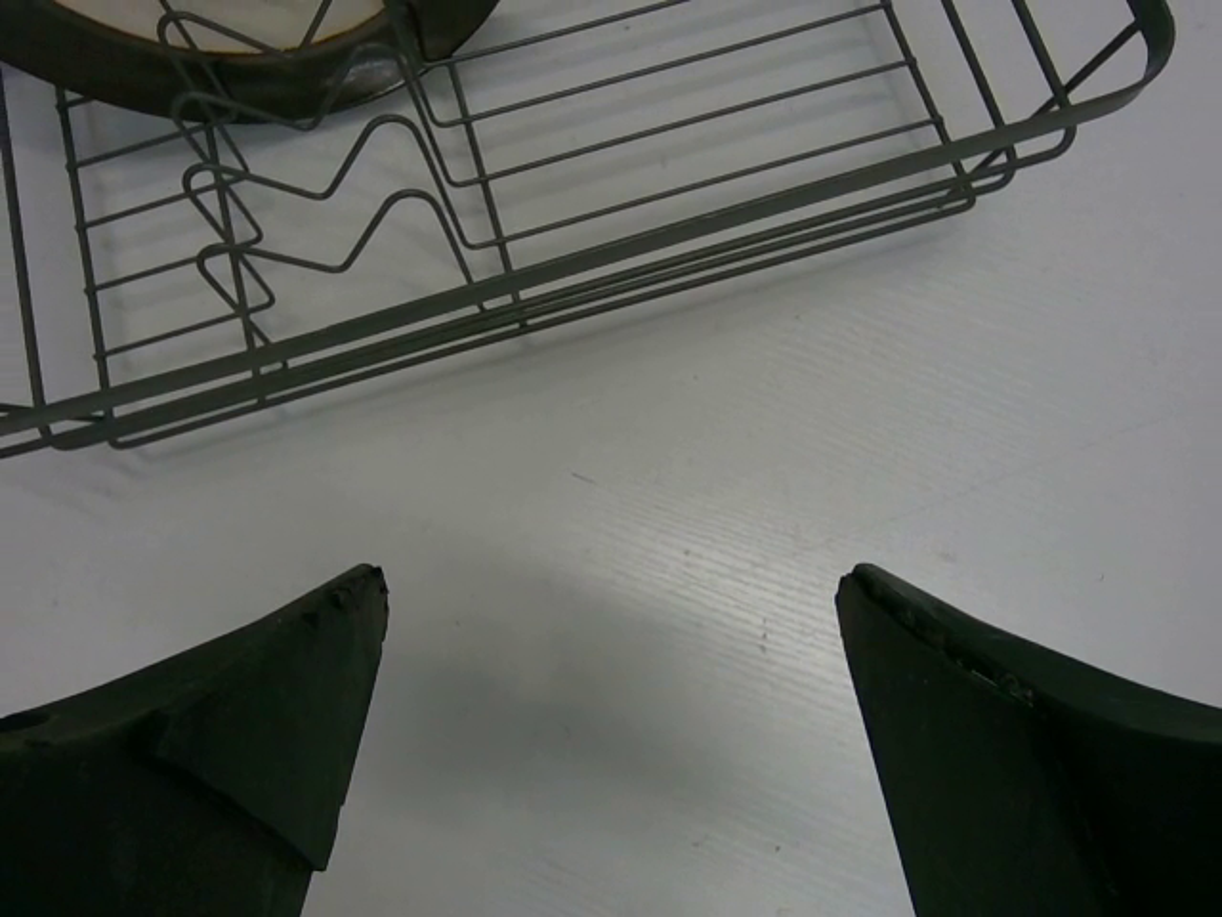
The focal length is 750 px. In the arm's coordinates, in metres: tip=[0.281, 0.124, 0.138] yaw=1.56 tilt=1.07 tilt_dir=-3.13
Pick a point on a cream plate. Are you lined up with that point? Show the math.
Cream plate: pixel (191, 79)
Spot straight below the gripper: (633, 608)
Gap right in the picture ~ -0.170 m
Gap up in the picture ~ 0.206 m
Picture right, in the arm's axes = (cos(yaw), sin(yaw)) = (cos(1.56), sin(1.56)) = (0.011, 1.000)
Picture up, in the arm's axes = (-sin(yaw), cos(yaw)) = (-1.000, 0.011)
Move = gap right * picture right + gap up * picture up = -0.170 * (0.011, 1.000) + 0.206 * (-1.000, 0.011) = (-0.208, -0.168) m
Target = tip + move = (0.281, 0.124) + (-0.208, -0.168) = (0.073, -0.044) m
Length of the move = sqrt((-0.208)**2 + (-0.168)**2) = 0.267 m
Lined up (within 0.02 m)? 0.267 >= 0.02, so no
